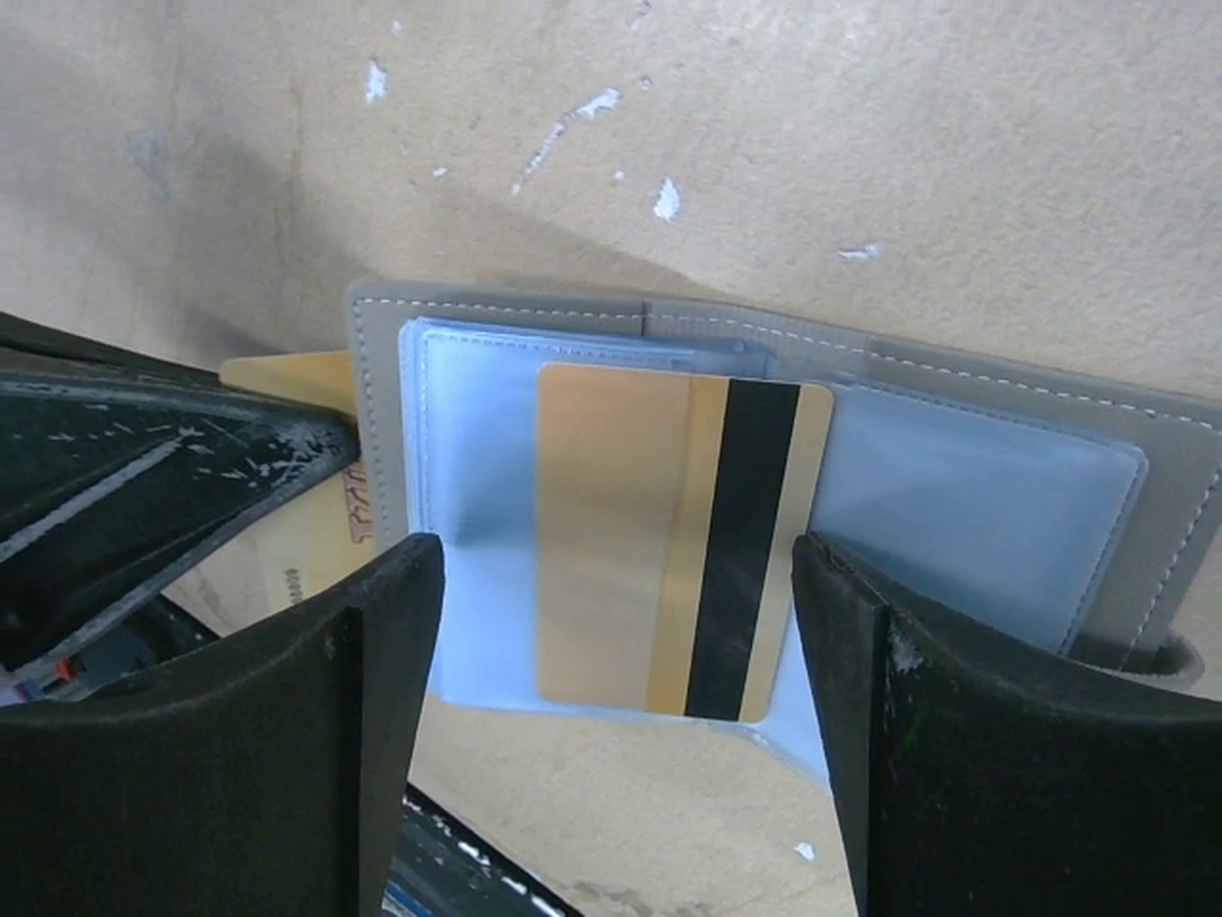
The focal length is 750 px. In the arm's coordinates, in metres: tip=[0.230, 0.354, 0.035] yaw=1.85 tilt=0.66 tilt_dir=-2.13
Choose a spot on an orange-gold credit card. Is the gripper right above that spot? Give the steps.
Orange-gold credit card: pixel (676, 478)
Spot straight below the gripper: (625, 541)
Offset right in the picture ≈ 0.010 m
Offset up in the picture ≈ 0.014 m
Picture right, in the arm's axes = (cos(yaw), sin(yaw)) = (cos(1.85), sin(1.85)) = (-0.276, 0.961)
Picture up, in the arm's axes = (-sin(yaw), cos(yaw)) = (-0.961, -0.276)
Move = offset right × picture right + offset up × picture up = 0.010 × (-0.276, 0.961) + 0.014 × (-0.961, -0.276) = (-0.016, 0.006) m
Target = tip + move = (0.230, 0.354) + (-0.016, 0.006) = (0.214, 0.360) m
Length of the move = √((-0.016)² + 0.006²) = 0.017 m
Lined up (within 0.02 m)? 0.017 < 0.02, so yes
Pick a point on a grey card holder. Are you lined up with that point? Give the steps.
Grey card holder: pixel (1156, 558)
Spot straight below the gripper: (625, 541)
Offset right in the picture ≈ 0.091 m
Offset up in the picture ≈ 0.010 m (measured parallel to the ground, though from here the point appears below the landing spot)
Picture right, in the arm's axes = (cos(yaw), sin(yaw)) = (cos(1.85), sin(1.85)) = (-0.276, 0.961)
Picture up, in the arm's axes = (-sin(yaw), cos(yaw)) = (-0.961, -0.276)
Move = offset right × picture right + offset up × picture up = 0.091 × (-0.276, 0.961) + 0.010 × (-0.961, -0.276) = (-0.035, 0.085) m
Target = tip + move = (0.230, 0.354) + (-0.035, 0.085) = (0.195, 0.439) m
Length of the move = √((-0.035)² + 0.085²) = 0.092 m
Lined up (within 0.02 m)? 0.092 ≥ 0.02, so no
